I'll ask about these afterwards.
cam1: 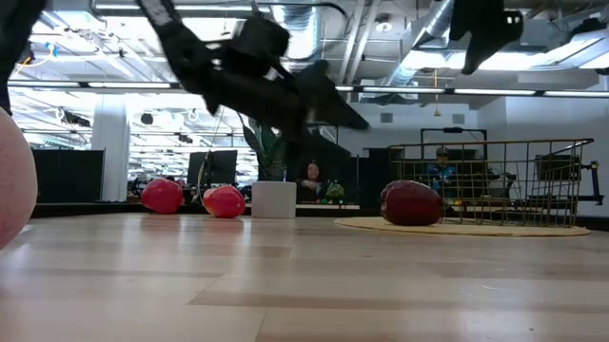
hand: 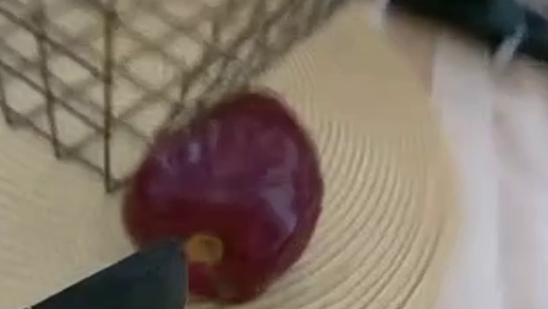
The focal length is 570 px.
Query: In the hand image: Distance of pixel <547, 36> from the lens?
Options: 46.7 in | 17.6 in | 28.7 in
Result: 17.6 in
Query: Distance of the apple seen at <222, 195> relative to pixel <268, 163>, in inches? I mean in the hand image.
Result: 0.8 in.
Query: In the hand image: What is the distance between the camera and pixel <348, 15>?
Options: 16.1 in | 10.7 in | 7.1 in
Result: 16.1 in
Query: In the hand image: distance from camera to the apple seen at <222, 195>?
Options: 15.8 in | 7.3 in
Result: 7.3 in
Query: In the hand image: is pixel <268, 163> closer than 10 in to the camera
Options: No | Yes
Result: Yes
